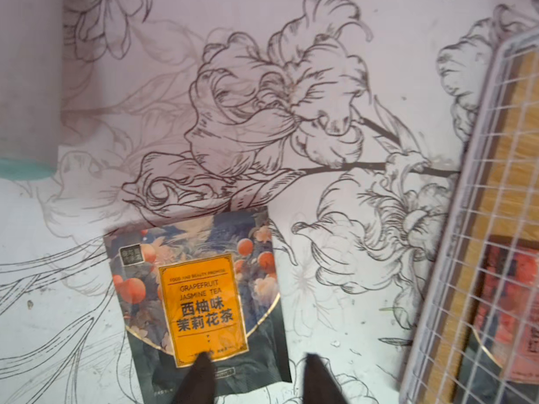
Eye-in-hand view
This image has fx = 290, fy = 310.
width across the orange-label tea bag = 1.4 inches
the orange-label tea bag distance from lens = 5.7 inches
